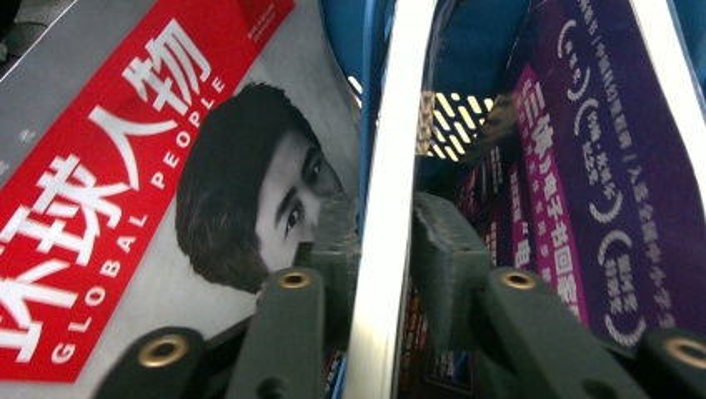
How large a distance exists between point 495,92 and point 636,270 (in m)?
0.164

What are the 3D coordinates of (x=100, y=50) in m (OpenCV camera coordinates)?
(-0.080, -0.047, 0.114)

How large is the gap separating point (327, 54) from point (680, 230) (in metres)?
0.191

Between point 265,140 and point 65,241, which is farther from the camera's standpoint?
point 265,140

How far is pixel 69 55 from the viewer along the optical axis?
107mm

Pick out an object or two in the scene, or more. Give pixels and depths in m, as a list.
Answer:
- portrait cover (165, 190): 0.145 m

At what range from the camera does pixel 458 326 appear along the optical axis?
0.073m

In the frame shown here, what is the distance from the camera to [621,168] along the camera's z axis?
96 mm

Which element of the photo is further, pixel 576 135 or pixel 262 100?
pixel 262 100

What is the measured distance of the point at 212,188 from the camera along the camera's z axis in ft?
0.538

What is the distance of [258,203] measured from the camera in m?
0.190

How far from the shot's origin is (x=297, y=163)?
8.41 inches

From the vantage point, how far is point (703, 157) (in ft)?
0.251

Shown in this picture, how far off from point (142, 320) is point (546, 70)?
18.2 centimetres

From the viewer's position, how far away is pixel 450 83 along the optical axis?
0.231m

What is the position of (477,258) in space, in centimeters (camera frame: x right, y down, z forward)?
(2.5, 1.2, 7.1)

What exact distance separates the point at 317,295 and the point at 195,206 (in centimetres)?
11.3

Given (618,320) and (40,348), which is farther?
(40,348)
